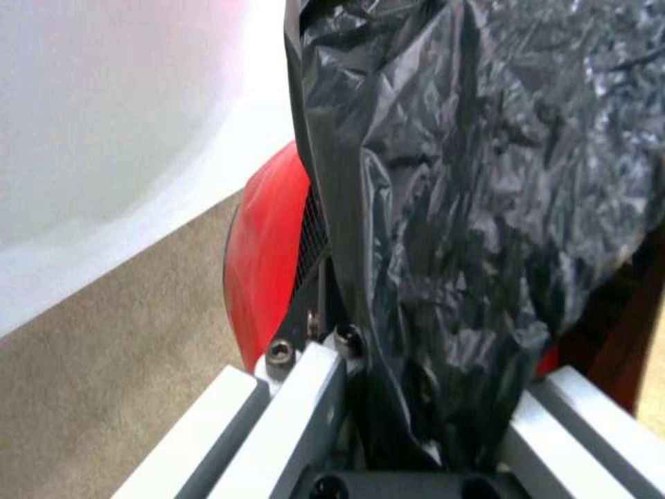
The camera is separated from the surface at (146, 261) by 54.8 cm.
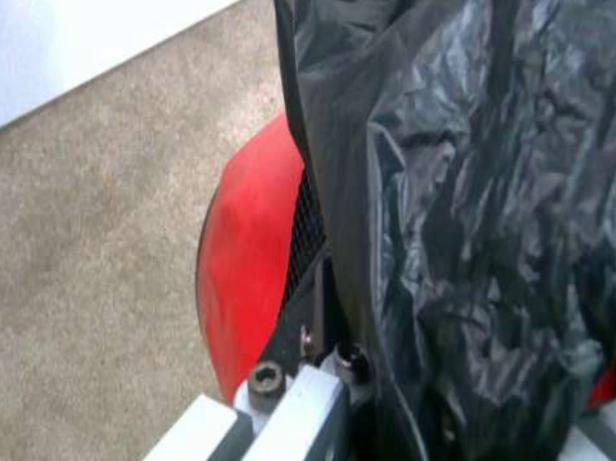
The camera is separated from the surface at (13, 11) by 40.3 cm.
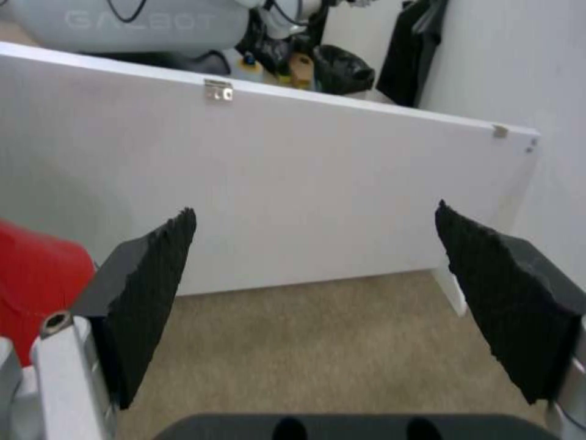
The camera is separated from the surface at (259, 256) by 73.2 cm.
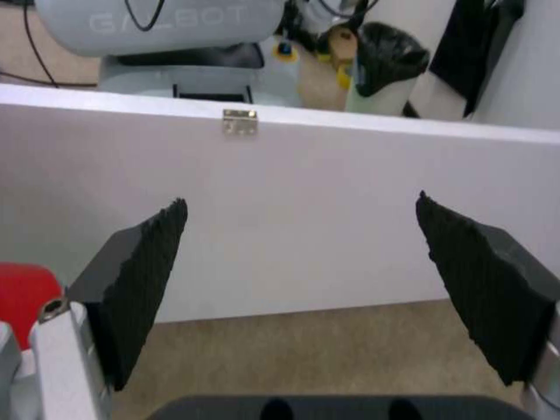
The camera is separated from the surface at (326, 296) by 68.8 cm.
